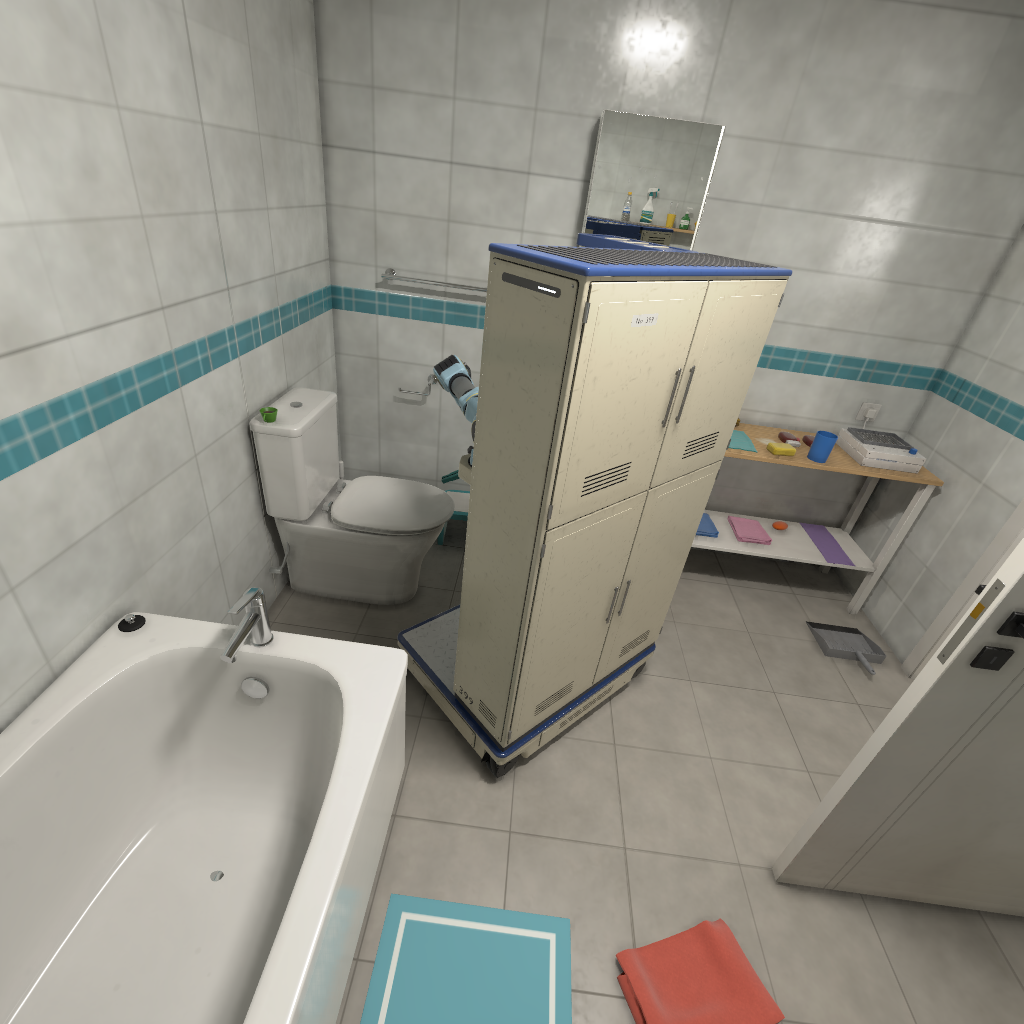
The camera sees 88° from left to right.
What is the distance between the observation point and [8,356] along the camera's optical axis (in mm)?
932

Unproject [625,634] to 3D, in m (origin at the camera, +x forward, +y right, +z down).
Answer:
(1.701, 0.367, 0.396)

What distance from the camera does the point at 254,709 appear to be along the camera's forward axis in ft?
4.315

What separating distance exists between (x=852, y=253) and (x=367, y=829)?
255.7 cm

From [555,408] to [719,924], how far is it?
54.38 inches

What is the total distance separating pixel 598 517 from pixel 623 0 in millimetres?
1797

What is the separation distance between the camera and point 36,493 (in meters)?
1.024

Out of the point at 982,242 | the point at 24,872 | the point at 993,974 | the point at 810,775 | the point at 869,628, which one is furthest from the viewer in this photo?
the point at 869,628

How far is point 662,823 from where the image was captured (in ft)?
5.150

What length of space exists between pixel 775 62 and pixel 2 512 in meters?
2.536

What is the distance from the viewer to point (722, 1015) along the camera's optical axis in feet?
3.919

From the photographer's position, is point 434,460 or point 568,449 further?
point 434,460

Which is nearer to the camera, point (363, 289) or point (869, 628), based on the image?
point (363, 289)

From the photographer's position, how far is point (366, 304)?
231.7 centimetres

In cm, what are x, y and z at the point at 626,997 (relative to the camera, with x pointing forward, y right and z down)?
(120.7, 26.3, 111.5)

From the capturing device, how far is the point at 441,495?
213.7cm

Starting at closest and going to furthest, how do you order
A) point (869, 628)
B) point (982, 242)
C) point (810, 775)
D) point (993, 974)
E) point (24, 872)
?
1. point (24, 872)
2. point (993, 974)
3. point (810, 775)
4. point (982, 242)
5. point (869, 628)

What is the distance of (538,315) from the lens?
3.105ft

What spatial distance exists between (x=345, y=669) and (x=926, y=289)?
2.580 metres

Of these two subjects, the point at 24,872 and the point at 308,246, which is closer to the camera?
the point at 24,872

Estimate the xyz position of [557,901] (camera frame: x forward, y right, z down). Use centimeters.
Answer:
(136.6, 11.8, 101.2)

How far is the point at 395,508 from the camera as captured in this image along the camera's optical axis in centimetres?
201.0

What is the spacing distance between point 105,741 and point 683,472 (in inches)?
59.72
